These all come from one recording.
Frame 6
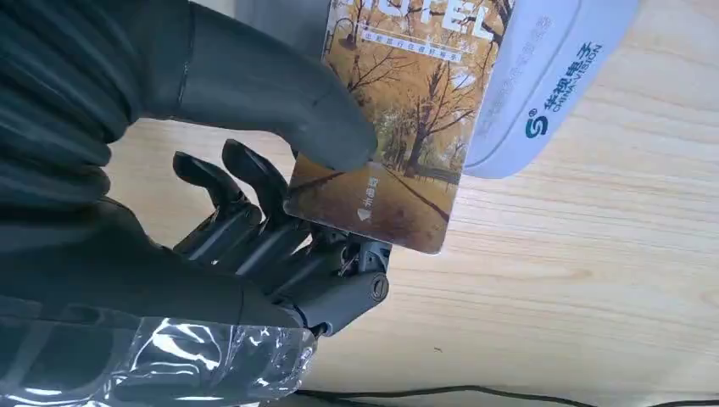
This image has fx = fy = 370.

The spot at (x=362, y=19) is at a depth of 0.106 meters.
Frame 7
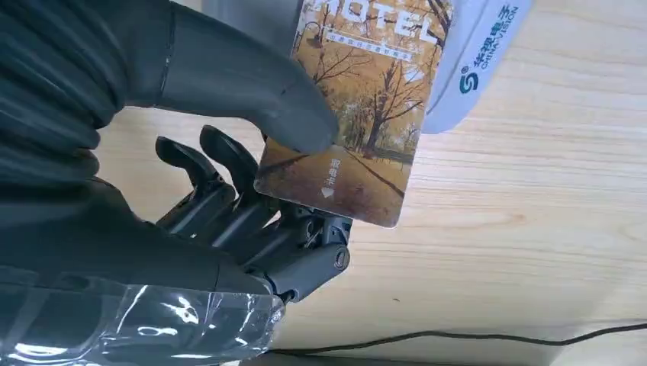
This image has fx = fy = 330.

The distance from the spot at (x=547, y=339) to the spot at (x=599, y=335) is 0.045 meters.
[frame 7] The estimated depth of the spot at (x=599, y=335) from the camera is 0.328 meters.
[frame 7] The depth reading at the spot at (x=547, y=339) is 0.347 meters.
